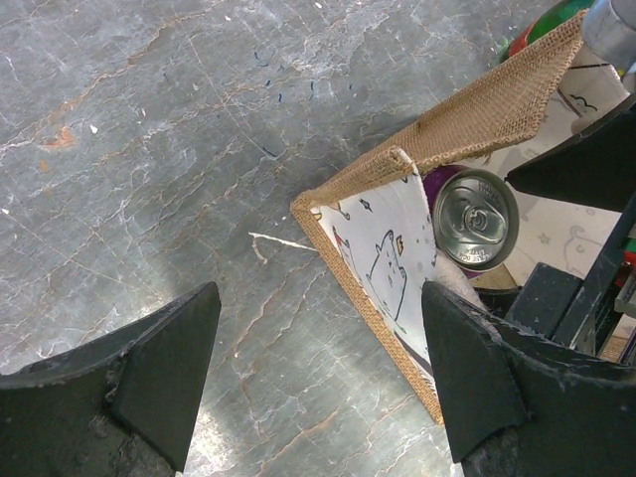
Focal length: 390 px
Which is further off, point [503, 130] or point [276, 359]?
Point [276, 359]

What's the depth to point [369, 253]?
208 mm

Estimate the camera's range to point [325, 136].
300 mm

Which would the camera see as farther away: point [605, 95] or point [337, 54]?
Point [337, 54]

